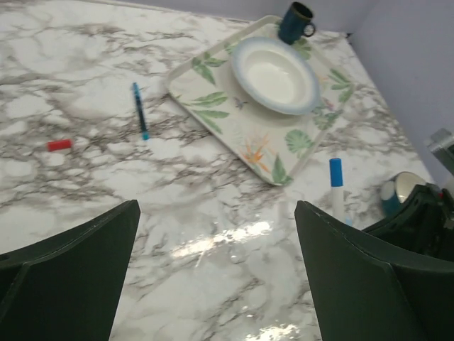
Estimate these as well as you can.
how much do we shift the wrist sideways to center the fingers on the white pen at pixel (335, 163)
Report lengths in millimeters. right 120
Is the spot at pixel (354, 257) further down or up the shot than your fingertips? down
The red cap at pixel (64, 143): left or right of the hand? left
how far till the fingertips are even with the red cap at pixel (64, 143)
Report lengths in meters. 0.210
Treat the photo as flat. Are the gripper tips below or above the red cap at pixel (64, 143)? below
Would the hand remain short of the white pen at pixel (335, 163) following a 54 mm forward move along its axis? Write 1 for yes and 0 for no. 1
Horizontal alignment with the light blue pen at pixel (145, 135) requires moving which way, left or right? left
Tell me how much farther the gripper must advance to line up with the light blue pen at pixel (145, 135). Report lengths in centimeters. 26.0
